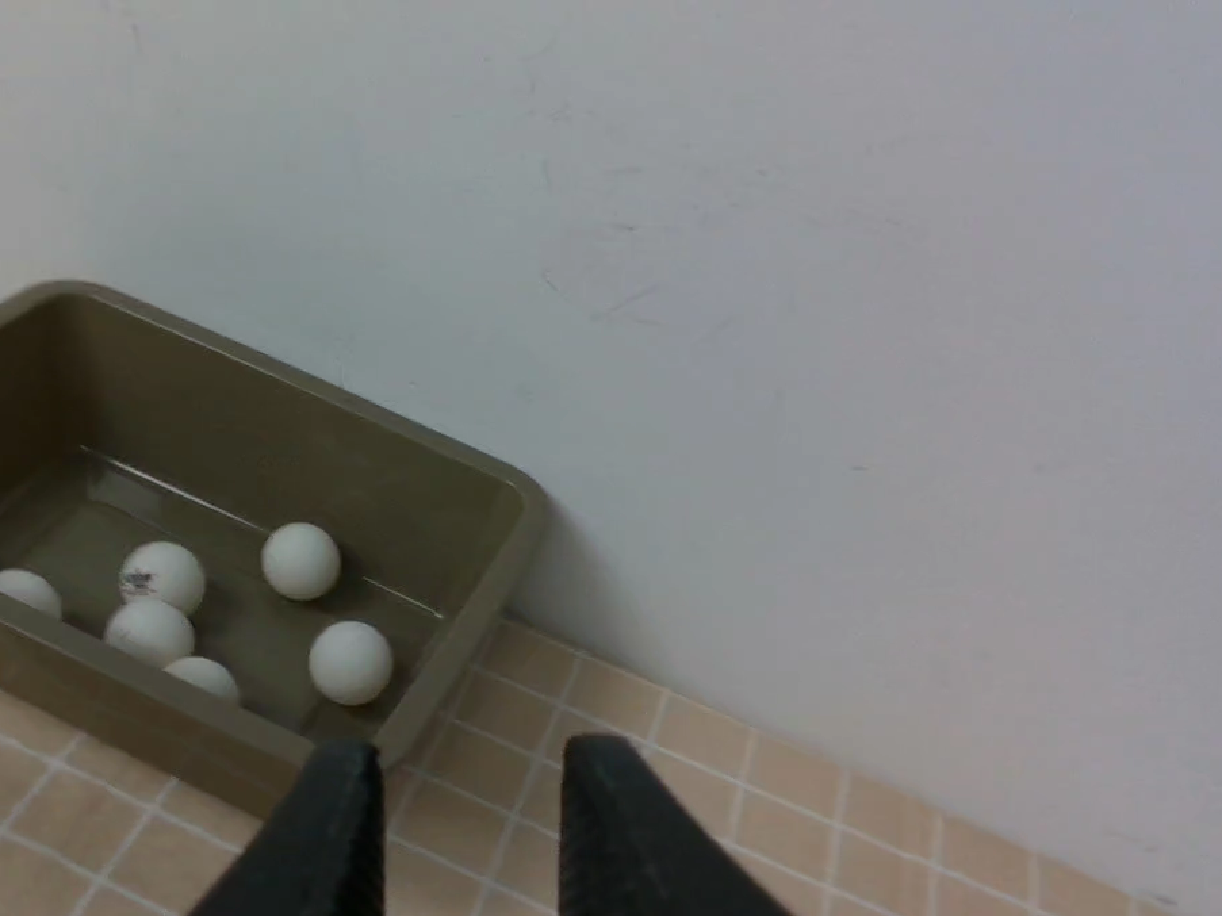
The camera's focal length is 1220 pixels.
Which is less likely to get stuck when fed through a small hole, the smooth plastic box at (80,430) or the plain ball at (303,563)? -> The plain ball
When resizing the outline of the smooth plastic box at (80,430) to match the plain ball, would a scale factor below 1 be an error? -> No
